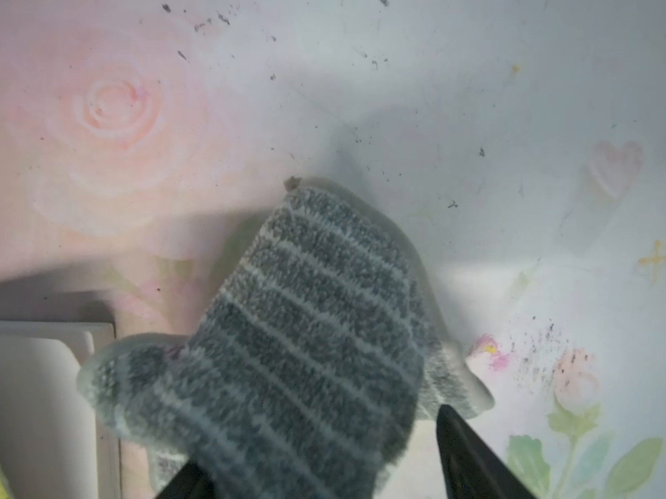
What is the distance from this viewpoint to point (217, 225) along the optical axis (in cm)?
15.0

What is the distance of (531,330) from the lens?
17.7 cm

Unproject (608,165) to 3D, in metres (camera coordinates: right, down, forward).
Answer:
(0.167, -0.047, 0.172)

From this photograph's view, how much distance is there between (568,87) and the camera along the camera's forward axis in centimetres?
16.4

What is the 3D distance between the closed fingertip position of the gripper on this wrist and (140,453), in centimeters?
14.0

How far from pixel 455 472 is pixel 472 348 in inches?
4.32

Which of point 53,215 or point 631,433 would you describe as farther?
point 631,433

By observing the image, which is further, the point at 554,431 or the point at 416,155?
the point at 554,431

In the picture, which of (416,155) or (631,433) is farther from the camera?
(631,433)

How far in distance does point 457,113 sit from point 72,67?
19.7 cm

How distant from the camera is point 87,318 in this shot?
14.7 centimetres

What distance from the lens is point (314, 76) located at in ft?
0.485

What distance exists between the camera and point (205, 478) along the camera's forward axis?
0.068 metres

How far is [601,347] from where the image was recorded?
7.25 inches

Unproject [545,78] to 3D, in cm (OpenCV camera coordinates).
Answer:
(12.1, -9.1, 16.2)

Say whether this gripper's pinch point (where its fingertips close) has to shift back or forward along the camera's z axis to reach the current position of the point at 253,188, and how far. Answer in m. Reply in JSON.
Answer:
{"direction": "forward", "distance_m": 0.055}

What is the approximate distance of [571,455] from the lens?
190 mm

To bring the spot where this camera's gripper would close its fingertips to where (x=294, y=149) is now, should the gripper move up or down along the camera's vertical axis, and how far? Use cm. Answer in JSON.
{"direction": "up", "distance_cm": 10.2}

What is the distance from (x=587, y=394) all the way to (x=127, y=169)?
0.305 meters

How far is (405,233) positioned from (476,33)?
108 mm

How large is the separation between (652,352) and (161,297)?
0.312m

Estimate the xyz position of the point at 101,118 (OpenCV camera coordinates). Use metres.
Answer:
(-0.115, -0.061, 0.138)

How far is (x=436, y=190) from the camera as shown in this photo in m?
0.161

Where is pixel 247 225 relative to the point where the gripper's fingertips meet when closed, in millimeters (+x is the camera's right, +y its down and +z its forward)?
(-46, -64, 57)

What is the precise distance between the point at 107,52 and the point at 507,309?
253 mm
